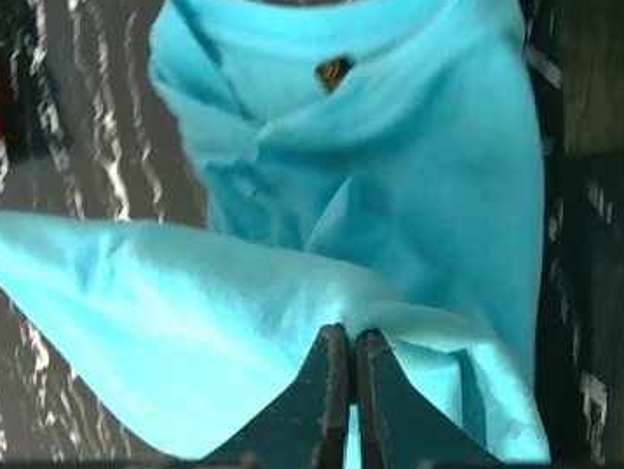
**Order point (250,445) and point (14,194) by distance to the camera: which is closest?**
point (250,445)

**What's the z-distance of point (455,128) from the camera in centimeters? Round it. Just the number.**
23

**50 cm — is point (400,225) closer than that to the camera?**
Yep

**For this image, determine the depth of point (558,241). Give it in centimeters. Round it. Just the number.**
23

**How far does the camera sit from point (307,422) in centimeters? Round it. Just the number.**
9

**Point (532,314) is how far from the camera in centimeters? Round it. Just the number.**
23

